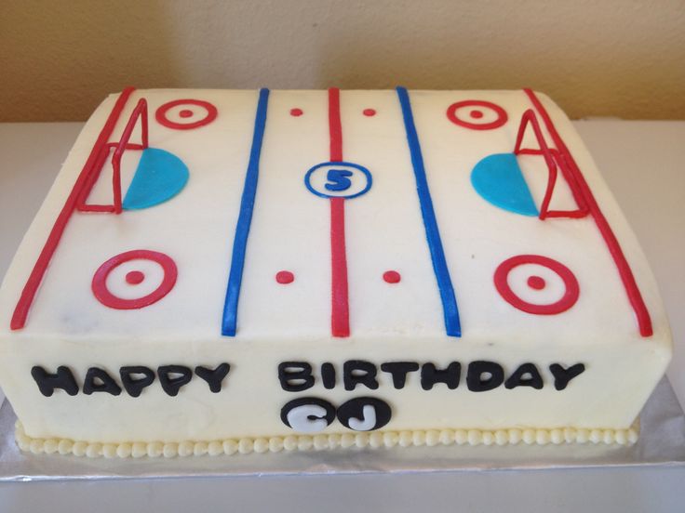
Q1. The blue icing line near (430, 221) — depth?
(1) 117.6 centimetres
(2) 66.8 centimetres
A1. 2

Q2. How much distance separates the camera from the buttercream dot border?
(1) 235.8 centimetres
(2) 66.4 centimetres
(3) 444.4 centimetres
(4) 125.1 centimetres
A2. 2

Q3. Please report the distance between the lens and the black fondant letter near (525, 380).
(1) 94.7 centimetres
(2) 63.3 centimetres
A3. 2

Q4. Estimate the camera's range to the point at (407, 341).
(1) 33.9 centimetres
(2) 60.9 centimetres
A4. 2

